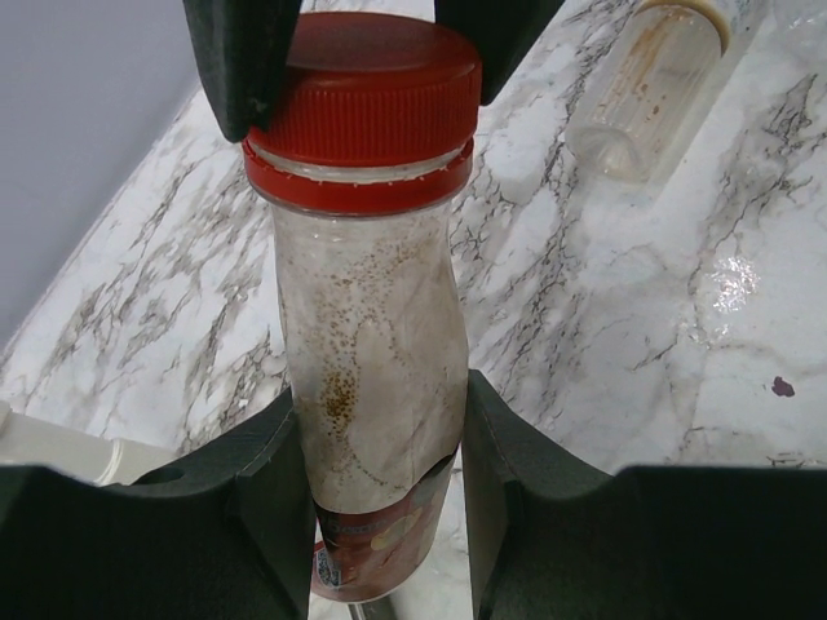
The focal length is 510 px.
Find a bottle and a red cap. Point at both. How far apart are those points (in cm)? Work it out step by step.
Bottle: pixel (673, 41), depth: about 25.3 cm
Red cap: pixel (380, 87), depth: about 6.8 cm
Offset in the image plane: about 17.2 cm
Depth offset = 25.3 - 6.8 = 18.5 cm
Straight-line distance = sqrt(offset in the image plane^2 + depth offset^2) = sqrt(17.2^2 + 18.5^2) = 25.3 cm
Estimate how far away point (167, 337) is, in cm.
41.9
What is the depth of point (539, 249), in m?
0.302
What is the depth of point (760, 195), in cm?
25.9
